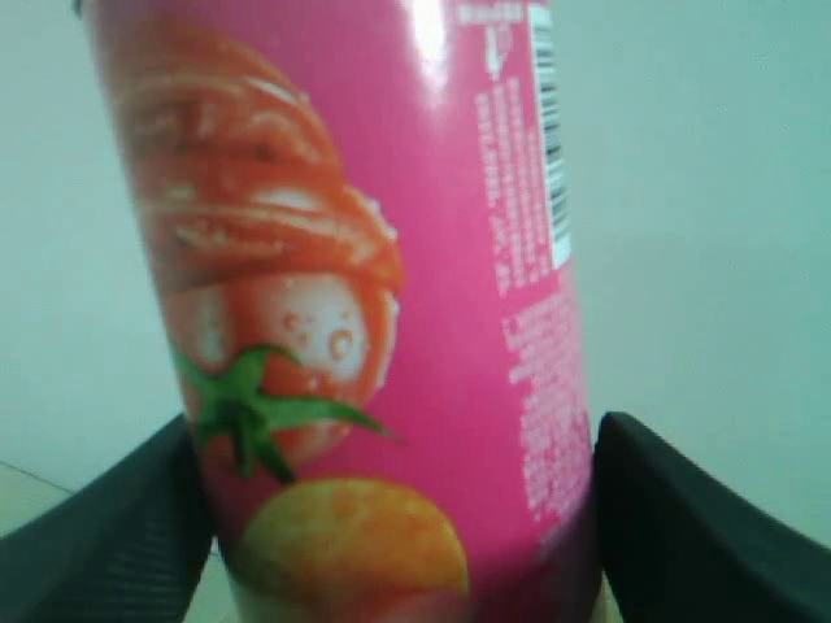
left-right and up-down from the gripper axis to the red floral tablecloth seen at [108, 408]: Can't see any red floral tablecloth
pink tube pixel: [364, 312]
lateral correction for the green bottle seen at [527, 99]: Not in the image
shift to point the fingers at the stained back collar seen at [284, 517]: Not in frame
